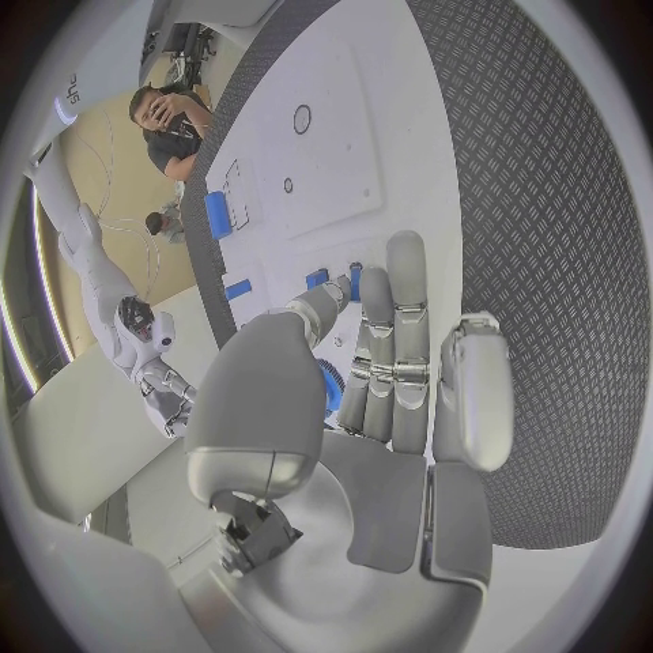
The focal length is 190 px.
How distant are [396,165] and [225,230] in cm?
25.1

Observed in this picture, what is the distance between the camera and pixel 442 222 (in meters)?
0.095

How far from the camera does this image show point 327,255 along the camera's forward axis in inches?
6.10

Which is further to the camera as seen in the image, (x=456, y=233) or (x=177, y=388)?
(x=177, y=388)

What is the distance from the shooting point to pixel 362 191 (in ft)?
0.379

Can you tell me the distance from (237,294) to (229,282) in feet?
0.287

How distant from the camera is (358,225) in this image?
0.129 meters

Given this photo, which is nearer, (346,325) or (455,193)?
(455,193)

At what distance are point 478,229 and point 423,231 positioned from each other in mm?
36

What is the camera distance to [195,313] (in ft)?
3.283

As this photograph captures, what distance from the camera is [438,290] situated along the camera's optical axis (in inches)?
4.36

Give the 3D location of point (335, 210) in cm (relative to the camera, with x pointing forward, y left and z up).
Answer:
(13.4, -0.5, 7.3)

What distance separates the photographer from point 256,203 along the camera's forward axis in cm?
19.0

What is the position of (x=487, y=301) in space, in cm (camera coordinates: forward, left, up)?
(9.5, -10.3, 1.4)

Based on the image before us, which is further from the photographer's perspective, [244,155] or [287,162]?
[244,155]

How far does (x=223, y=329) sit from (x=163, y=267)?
1.707 metres

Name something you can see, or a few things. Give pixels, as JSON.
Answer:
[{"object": "small blue peg", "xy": [357, 282]}]

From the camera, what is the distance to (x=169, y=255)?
55.79 inches
